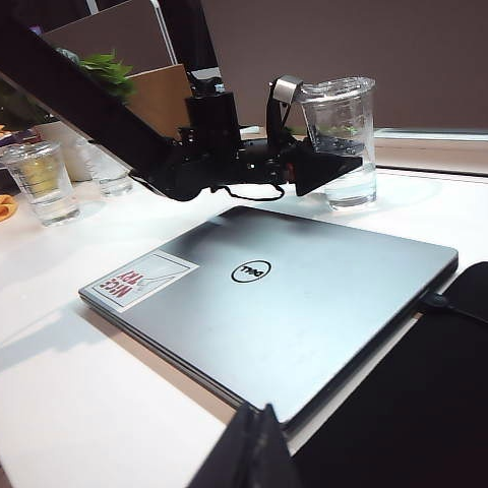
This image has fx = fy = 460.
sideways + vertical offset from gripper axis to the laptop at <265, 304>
Left 0.027 meters, down 0.173 meters.

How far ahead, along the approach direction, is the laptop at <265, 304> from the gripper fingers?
0.251 meters.

